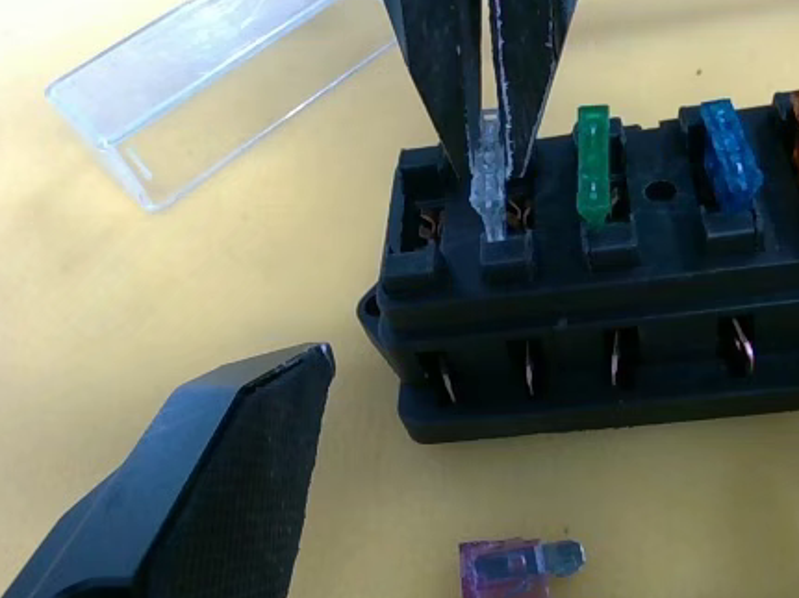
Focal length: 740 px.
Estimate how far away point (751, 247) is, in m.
0.104
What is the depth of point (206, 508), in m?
0.065
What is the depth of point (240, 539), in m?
0.071
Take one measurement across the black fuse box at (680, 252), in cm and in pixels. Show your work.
Actual size: about 4.8 cm
Opposite edges: (659, 127), (708, 415)
Apparent size = sqrt((708 - 659)^2 + (415 - 127)^2) = 292 px
